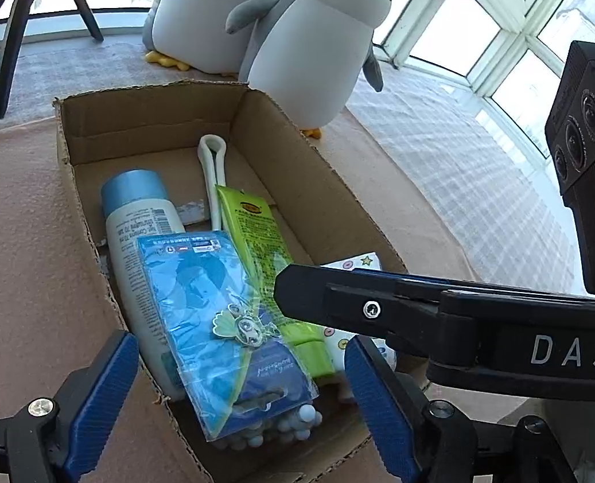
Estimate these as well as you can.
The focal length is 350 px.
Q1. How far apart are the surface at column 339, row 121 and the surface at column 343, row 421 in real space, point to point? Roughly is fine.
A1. Somewhere around 14 in.

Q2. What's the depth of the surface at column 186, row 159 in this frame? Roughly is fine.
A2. Around 11 in.

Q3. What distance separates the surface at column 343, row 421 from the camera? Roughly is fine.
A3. Looks like 8 in.

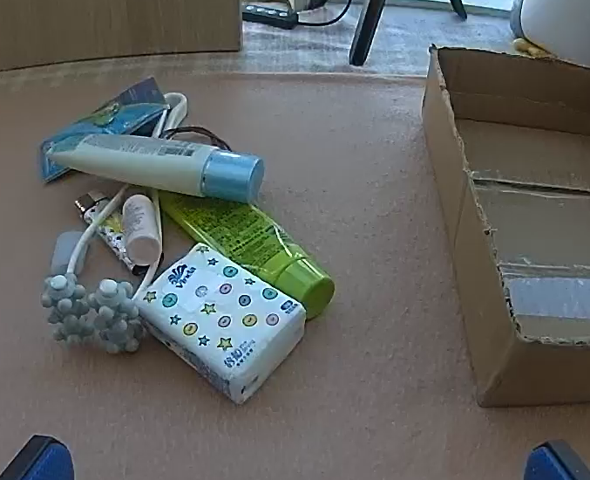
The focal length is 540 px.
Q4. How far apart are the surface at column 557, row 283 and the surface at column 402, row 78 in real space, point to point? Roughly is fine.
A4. Somewhere around 9 in.

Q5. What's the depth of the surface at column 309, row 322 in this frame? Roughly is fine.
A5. Around 11 in.

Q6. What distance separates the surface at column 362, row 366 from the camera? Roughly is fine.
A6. Looks like 11 in.

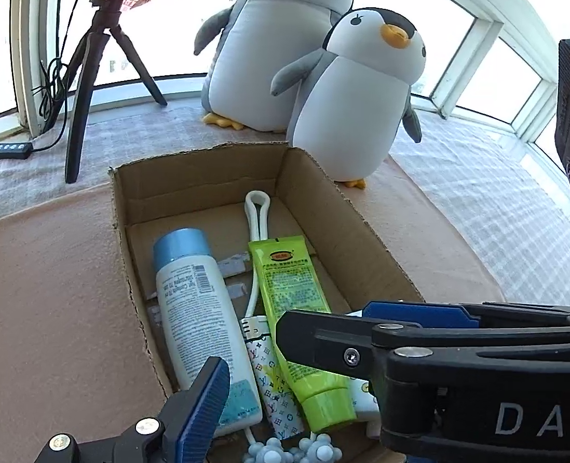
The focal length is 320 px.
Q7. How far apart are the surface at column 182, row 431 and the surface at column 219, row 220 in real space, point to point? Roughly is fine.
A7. Somewhere around 9 in.

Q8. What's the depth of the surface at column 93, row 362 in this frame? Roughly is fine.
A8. Around 7 in.

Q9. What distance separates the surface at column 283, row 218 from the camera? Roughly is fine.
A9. Looks like 12 in.

